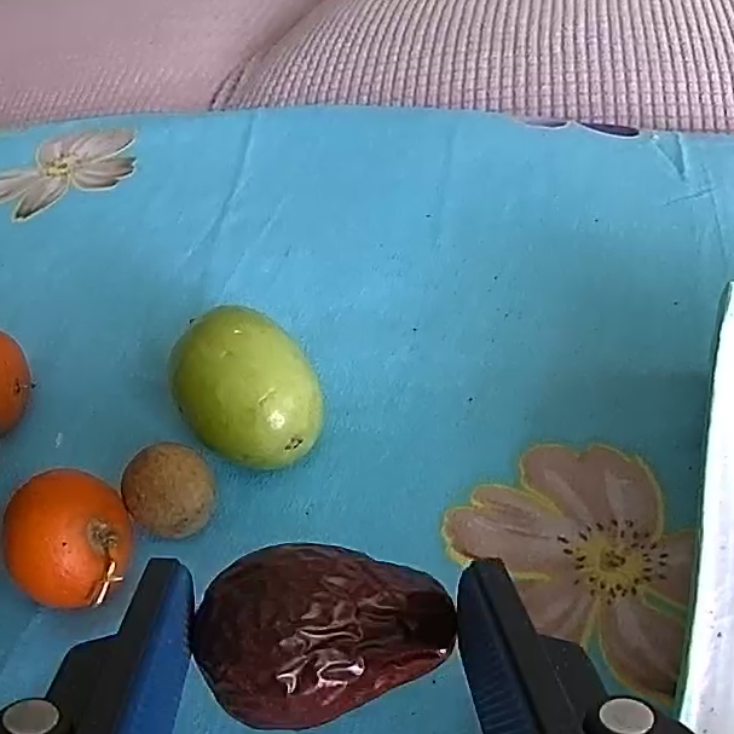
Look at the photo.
Is the small brown fruit seen at (168, 491) broader than 3.8 centimetres? True or false? False.
Say right or left: which way should the small brown fruit seen at (168, 491) move to be centred horizontally in this photo? Right.
